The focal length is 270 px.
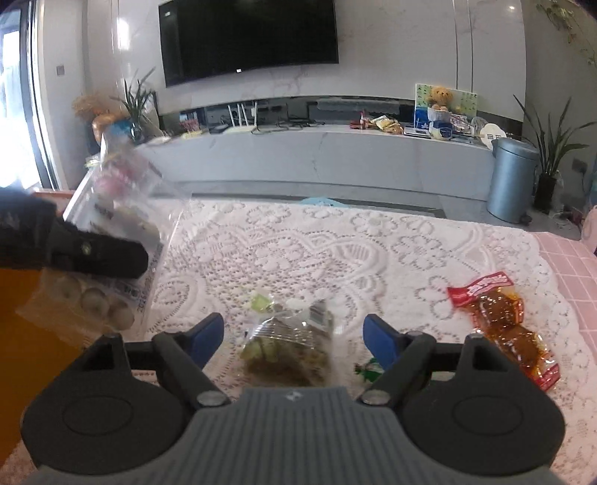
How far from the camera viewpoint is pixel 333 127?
150.0 cm

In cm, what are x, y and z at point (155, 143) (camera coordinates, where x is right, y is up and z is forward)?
(-98.5, 76.2, 170.6)

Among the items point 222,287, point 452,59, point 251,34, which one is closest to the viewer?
point 222,287

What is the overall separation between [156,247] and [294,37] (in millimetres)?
1645

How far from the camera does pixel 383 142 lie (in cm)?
133.4

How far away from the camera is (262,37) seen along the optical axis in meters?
1.286

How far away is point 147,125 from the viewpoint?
1.811 meters

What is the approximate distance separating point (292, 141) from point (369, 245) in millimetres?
1328

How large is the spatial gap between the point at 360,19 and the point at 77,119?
2580mm

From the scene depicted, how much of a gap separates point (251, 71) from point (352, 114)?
2.312 ft

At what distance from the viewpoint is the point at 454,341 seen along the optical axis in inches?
6.95

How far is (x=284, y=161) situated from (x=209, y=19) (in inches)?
43.43

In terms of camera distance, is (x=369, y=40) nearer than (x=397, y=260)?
No

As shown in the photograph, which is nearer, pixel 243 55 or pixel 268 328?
pixel 268 328

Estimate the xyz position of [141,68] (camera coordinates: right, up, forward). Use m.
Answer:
(-1.206, 1.448, 1.617)

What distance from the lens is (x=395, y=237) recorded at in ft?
0.995

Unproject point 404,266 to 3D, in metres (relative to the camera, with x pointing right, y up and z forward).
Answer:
(0.108, -0.015, 0.258)

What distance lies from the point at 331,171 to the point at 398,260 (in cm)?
133.2

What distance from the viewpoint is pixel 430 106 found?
4.283 ft

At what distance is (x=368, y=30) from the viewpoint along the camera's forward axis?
118.7 centimetres

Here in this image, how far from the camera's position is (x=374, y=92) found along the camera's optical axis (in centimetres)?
141.9

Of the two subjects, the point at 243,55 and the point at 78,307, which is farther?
the point at 243,55

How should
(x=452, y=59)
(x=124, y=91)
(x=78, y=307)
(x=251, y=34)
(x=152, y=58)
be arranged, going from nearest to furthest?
(x=78, y=307) → (x=452, y=59) → (x=251, y=34) → (x=152, y=58) → (x=124, y=91)
